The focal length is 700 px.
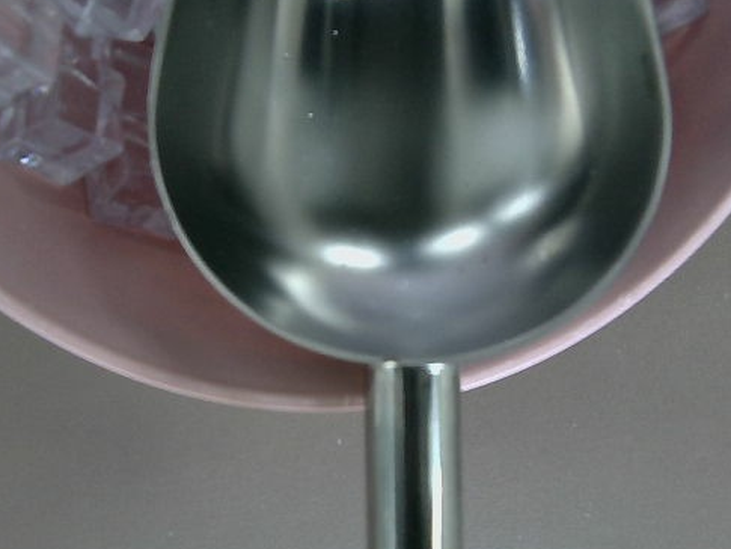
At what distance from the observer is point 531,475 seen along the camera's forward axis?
249 mm

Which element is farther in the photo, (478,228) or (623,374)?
(623,374)

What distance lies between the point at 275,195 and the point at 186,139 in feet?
0.075

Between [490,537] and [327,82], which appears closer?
[327,82]

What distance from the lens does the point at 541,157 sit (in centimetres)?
15.3

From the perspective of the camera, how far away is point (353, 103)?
159 millimetres

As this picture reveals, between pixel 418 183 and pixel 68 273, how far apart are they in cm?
8.1

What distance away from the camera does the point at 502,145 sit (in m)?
0.154

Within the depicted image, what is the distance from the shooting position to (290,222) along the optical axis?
150 millimetres

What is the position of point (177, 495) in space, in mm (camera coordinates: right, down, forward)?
(-63, 74, 232)

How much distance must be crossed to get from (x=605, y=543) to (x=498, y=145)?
0.173 metres

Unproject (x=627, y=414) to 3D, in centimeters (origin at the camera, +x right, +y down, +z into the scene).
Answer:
(9.4, 5.0, 25.1)

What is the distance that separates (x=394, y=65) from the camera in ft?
0.532

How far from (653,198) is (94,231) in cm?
13.4

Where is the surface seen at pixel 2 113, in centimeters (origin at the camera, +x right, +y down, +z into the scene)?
(-9.4, -4.2, 17.9)

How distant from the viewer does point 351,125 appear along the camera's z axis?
157mm

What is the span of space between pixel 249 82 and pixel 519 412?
0.490ft

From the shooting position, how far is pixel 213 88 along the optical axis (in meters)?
0.158

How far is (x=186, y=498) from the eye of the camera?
9.16 inches

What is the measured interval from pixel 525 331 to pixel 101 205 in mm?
118
